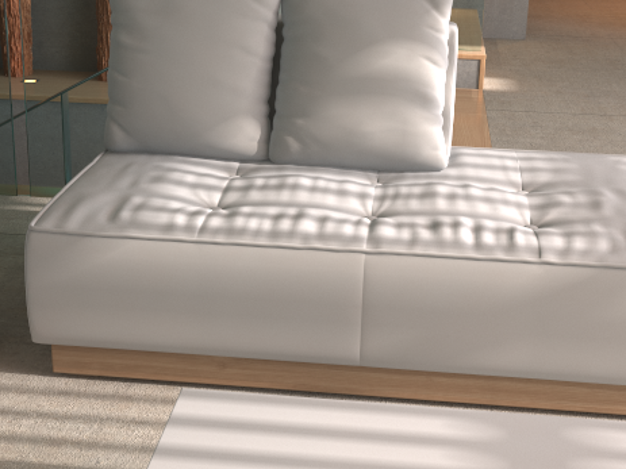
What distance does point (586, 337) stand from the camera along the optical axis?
8.74 feet

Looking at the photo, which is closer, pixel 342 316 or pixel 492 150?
pixel 342 316

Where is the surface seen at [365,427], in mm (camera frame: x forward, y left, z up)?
(2196, -96, -356)

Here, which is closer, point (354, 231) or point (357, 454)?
point (357, 454)

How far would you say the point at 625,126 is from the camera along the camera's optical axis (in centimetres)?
534

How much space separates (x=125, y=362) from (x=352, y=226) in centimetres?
64

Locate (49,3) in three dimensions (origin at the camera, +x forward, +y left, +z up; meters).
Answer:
(3.95, 0.88, 0.77)

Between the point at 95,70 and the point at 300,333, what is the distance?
5.44ft

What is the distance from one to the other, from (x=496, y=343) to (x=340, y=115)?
83 cm

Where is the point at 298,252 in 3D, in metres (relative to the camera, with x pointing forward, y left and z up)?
(2.68, 0.03, -0.04)

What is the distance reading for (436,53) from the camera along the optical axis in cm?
320

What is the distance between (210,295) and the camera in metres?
2.72

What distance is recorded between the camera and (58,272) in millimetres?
2743

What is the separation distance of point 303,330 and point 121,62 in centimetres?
100

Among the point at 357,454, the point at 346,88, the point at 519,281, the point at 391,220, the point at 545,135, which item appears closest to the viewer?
the point at 357,454

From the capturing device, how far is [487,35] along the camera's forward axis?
7276mm

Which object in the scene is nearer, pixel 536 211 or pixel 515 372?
pixel 515 372

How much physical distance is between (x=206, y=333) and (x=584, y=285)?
33.8 inches

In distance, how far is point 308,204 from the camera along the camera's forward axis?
9.63 ft

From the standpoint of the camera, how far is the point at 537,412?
2796 mm

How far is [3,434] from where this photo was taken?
2620 mm

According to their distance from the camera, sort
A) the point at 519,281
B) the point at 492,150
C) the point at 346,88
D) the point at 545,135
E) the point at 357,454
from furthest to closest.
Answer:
1. the point at 545,135
2. the point at 492,150
3. the point at 346,88
4. the point at 519,281
5. the point at 357,454

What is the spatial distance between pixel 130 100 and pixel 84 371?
0.80 meters
